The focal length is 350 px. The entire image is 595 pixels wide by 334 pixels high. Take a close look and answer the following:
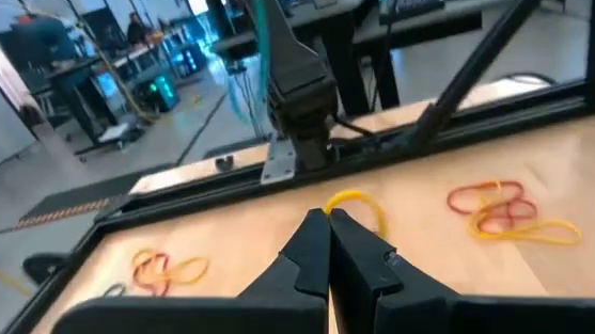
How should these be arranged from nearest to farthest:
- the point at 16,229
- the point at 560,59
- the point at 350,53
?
the point at 350,53, the point at 560,59, the point at 16,229

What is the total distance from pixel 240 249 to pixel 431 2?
738mm

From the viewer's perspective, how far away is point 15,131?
16.086 ft

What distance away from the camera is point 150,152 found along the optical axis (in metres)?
3.416

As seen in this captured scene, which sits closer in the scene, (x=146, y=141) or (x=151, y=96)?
(x=146, y=141)

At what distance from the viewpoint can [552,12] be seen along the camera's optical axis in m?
3.048

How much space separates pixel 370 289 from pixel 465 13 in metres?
0.881

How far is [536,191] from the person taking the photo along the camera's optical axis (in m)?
0.344

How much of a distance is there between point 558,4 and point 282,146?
383.8 centimetres

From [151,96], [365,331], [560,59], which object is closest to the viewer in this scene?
[365,331]

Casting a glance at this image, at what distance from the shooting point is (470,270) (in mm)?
293

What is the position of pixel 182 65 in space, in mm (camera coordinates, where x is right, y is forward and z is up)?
(-1741, 5220, 1530)

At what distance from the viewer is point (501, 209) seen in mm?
338

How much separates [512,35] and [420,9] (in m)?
0.506

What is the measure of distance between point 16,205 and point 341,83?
3778 mm

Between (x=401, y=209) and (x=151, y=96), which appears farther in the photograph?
(x=151, y=96)

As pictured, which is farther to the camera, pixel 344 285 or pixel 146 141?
pixel 146 141

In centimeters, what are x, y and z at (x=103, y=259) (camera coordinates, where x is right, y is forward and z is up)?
(-27.9, 49.0, -13.3)

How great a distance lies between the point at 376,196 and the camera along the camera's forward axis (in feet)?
1.373

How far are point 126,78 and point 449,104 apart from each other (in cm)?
476.6

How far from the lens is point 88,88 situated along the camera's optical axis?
13.080 ft

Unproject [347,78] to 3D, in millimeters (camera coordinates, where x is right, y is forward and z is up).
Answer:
(133, 924, 235)

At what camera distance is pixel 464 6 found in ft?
2.561
